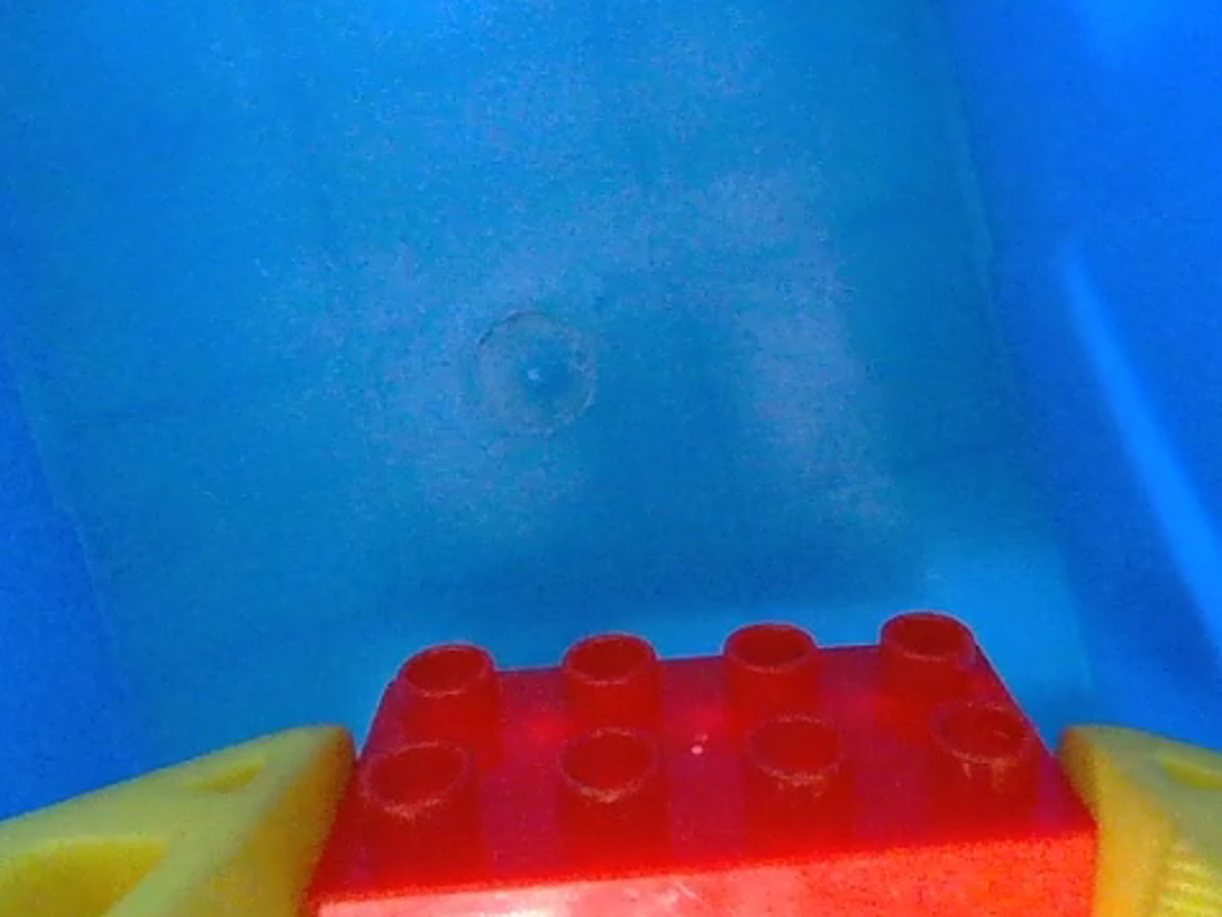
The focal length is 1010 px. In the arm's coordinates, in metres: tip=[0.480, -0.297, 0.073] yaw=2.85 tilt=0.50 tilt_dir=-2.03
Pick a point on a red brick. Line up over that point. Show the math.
Red brick: pixel (713, 887)
Where the gripper would land: (706, 783)
Error right in the picture ≈ 0.000 m
Error up in the picture ≈ -0.003 m
Picture right, in the arm's axes = (cos(yaw), sin(yaw)) = (cos(2.85), sin(2.85)) = (-0.958, 0.287)
Picture up, in the arm's axes = (-sin(yaw), cos(yaw)) = (-0.287, -0.958)
Move = error right × picture right + error up × picture up = 0.000 × (-0.958, 0.287) + (-0.003) × (-0.287, -0.958) = (0.001, 0.003) m
Goal = tip + move = (0.480, -0.297) + (0.001, 0.003) = (0.481, -0.294) m
Distance to move = √(0.001² + 0.003²) = 0.003 m
Already lined up (within 0.02 m)? 0.003 < 0.02, so yes
